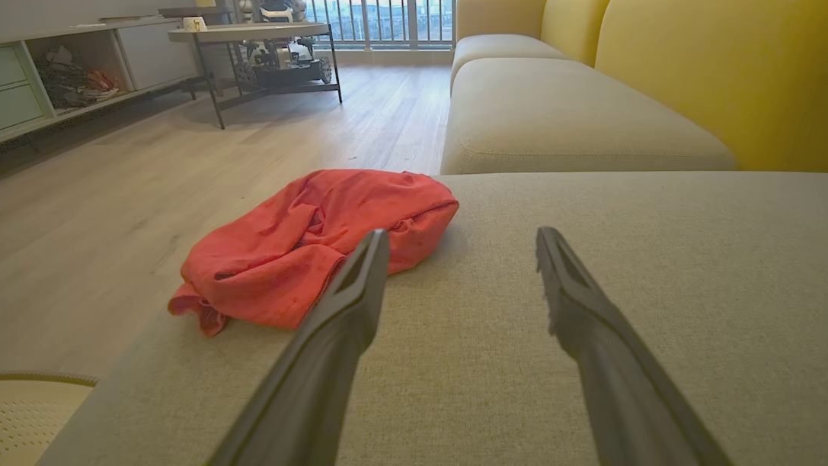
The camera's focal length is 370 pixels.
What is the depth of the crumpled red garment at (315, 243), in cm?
27.9
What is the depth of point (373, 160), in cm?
151.7
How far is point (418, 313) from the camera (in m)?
0.274
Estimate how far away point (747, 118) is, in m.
0.720
